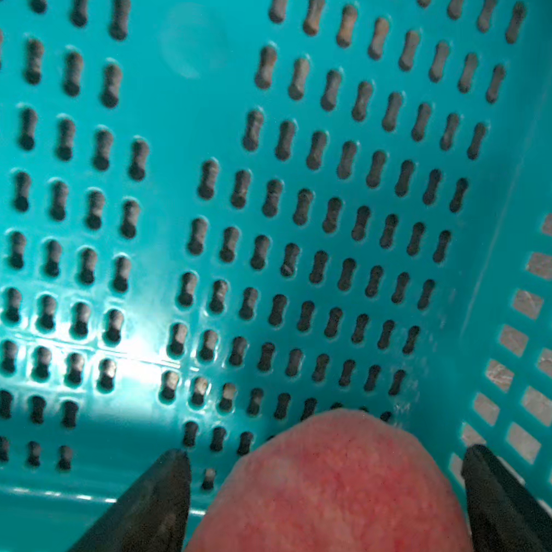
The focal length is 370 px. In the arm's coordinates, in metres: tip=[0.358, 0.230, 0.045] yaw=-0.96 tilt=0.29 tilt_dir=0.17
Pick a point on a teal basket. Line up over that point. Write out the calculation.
Teal basket: pixel (199, 198)
Going straight down, the gripper lands at: (315, 411)
Gap right in the image ≈ -0.033 m
Gap up in the image ≈ 0.066 m
Image right, in the arm's axes = (cos(yaw), sin(yaw)) = (cos(-0.96), sin(-0.96)) = (0.574, -0.819)
Image up, in the arm's axes = (-sin(yaw), cos(yaw)) = (0.819, 0.574)
Move = gap right · image right + gap up · image up = -0.033 · (0.574, -0.819) + 0.066 · (0.819, 0.574) = (0.035, 0.065) m
Target = tip + move = (0.358, 0.230) + (0.035, 0.065) = (0.393, 0.295) m
Length of the move = √(0.035² + 0.065²) = 0.074 m
Lined up to begin with (within 0.02 m)? 0.074 ≥ 0.02, so no
